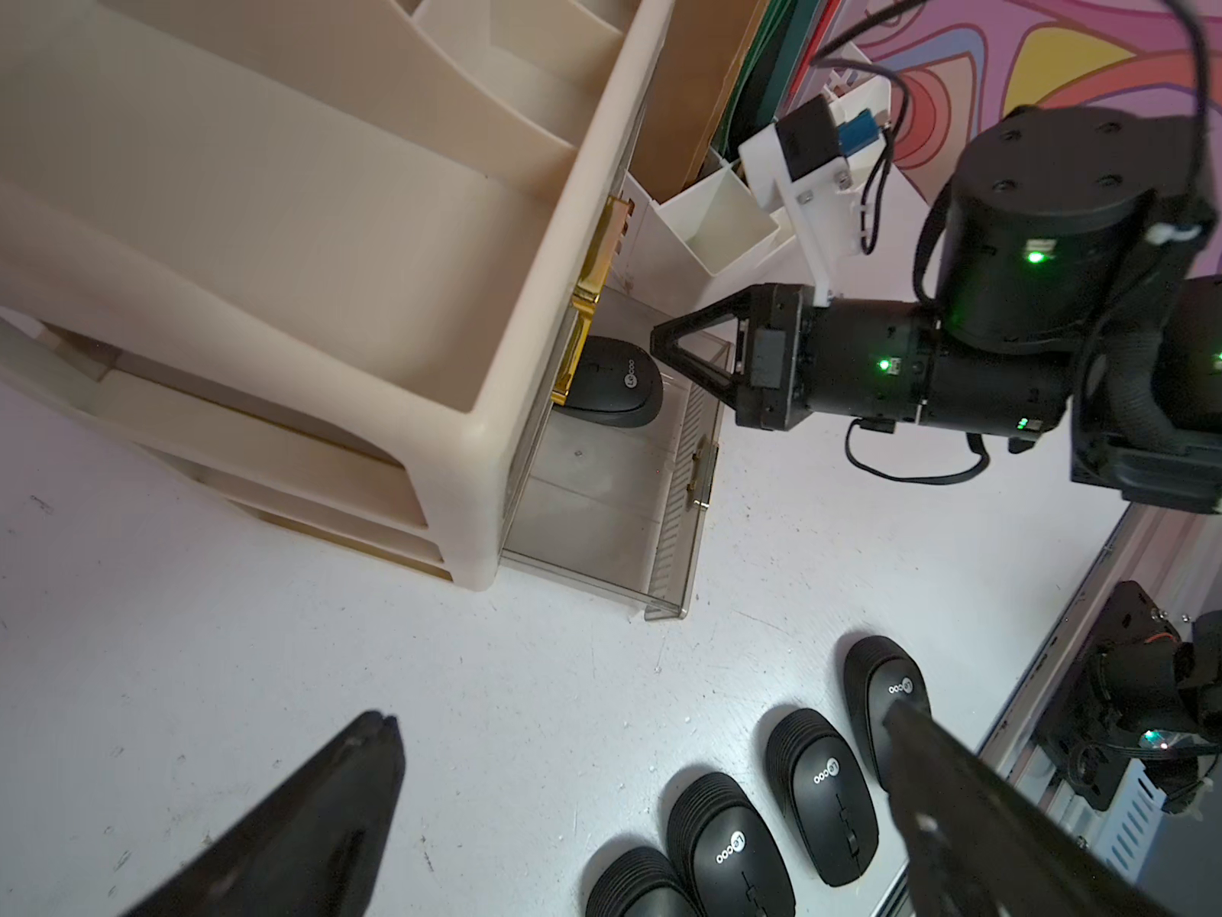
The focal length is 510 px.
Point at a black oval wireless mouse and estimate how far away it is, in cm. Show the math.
Location: (820, 788)
Edges: (789, 815), (862, 774)
Apparent span = sqrt((862 - 789)^2 + (815 - 774)^2) = 84 px
Real span ≈ 5.8 cm
Distance from the camera = focal length * real span / apparent span = 510 * 5.8 / 84 = 35.2 cm
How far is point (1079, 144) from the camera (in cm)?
17.9
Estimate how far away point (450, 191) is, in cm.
14.7
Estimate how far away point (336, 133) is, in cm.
14.3
